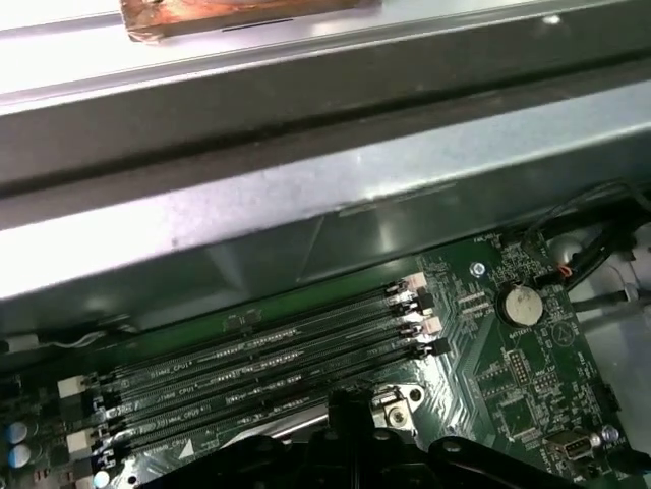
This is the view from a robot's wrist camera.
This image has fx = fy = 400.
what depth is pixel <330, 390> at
About 7.2 inches.
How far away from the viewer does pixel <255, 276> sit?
About 5.3 inches.
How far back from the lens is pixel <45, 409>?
About 6.6 inches.
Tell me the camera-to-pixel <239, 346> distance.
About 7.2 inches.
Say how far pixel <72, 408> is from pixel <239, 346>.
About 2.7 inches.
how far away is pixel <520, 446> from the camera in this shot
About 7.5 inches.
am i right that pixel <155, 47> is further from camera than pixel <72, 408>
Yes.
